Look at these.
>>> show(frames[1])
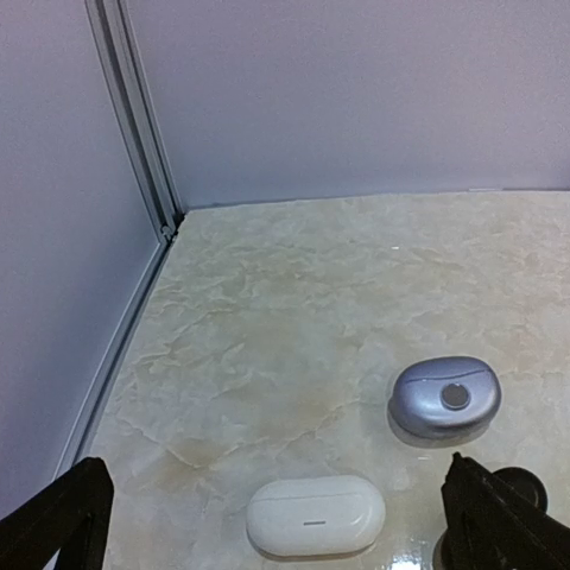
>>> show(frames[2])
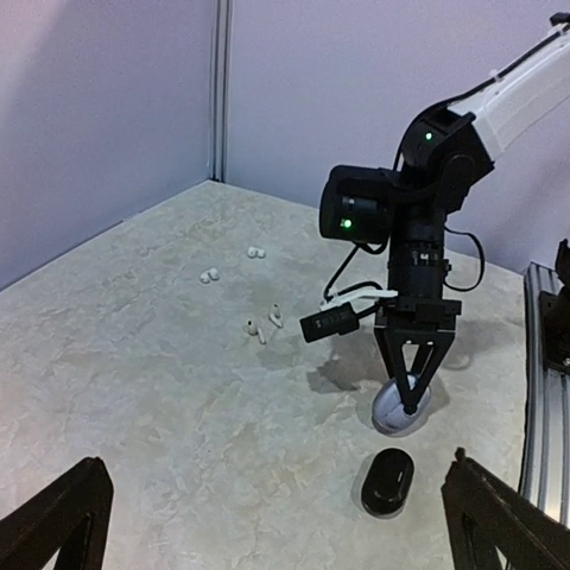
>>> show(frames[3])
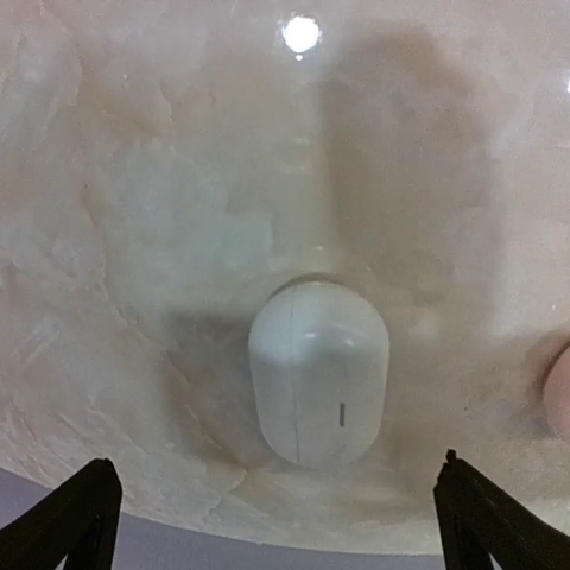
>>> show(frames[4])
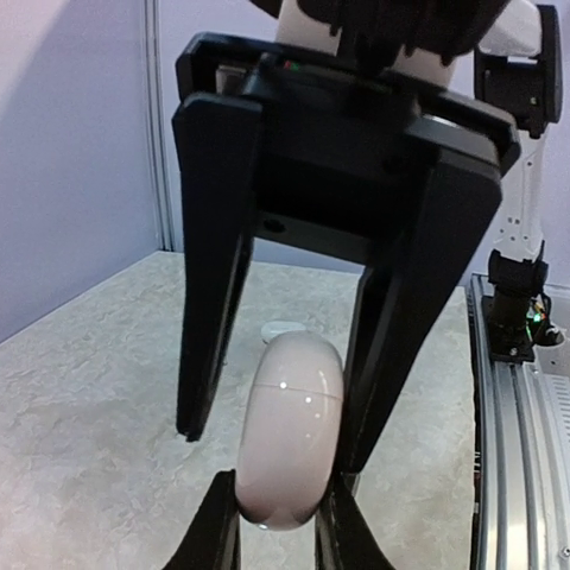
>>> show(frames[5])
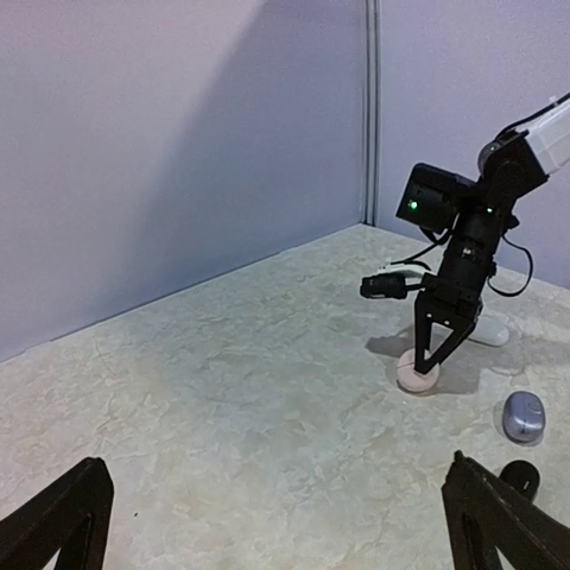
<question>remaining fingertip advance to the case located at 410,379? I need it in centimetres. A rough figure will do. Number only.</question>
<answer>28</answer>
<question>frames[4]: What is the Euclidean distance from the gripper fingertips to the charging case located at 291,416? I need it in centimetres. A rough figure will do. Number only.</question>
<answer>3</answer>
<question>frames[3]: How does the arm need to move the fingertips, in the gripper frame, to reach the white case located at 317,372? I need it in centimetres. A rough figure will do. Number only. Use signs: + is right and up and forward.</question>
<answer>(1, 2, 3)</answer>
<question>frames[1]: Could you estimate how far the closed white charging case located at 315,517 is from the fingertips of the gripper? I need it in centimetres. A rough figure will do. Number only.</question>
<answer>9</answer>
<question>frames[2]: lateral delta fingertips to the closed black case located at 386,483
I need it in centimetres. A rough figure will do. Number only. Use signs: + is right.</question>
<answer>9</answer>
